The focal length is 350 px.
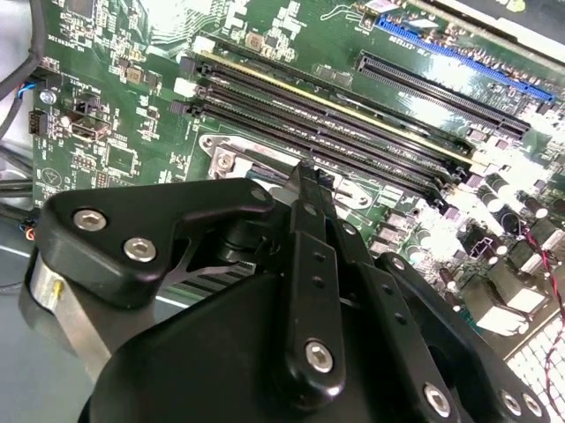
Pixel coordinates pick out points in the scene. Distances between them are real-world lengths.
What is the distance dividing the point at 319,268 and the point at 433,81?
12.6 centimetres

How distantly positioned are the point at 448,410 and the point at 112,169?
202 mm

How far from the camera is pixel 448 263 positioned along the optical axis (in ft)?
0.72

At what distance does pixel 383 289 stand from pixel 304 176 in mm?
69

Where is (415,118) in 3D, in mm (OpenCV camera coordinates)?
(68, -46, 177)

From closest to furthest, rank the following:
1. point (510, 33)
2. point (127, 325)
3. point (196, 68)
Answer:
point (127, 325), point (510, 33), point (196, 68)

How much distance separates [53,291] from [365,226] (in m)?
0.17

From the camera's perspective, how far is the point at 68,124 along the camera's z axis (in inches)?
7.09

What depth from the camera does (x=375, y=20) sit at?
0.514 feet

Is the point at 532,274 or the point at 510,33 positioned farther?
the point at 532,274

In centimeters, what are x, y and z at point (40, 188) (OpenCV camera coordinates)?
(-15.0, -1.3, 21.6)

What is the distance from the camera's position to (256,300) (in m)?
0.08

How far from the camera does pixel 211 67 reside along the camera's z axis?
0.16 metres

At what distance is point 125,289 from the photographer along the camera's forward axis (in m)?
0.07

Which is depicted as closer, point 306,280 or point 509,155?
point 306,280

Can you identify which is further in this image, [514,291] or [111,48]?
[514,291]

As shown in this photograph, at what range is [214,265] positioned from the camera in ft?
0.34

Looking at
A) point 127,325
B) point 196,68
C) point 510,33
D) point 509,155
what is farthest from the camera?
point 509,155

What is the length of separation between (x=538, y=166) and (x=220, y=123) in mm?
172

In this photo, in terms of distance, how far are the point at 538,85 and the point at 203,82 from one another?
0.508ft

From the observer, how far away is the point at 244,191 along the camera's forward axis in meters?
0.11

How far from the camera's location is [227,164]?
0.628 feet

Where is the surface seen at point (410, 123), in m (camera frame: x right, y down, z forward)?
(0.066, -0.044, 0.178)
